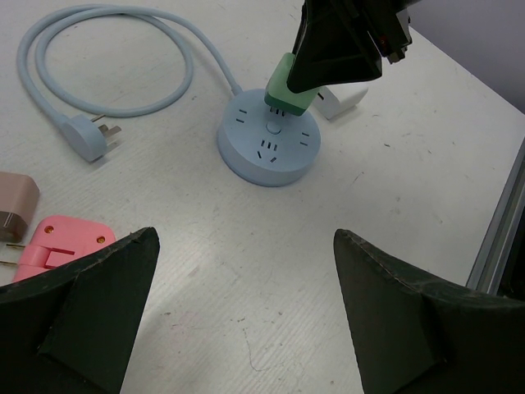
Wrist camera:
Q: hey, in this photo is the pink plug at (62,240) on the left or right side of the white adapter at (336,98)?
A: left
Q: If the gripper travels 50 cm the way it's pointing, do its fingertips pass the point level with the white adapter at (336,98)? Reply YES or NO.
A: YES
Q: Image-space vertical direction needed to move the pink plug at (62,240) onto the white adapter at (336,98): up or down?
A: up
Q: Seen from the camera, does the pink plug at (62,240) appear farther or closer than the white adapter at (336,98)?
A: closer
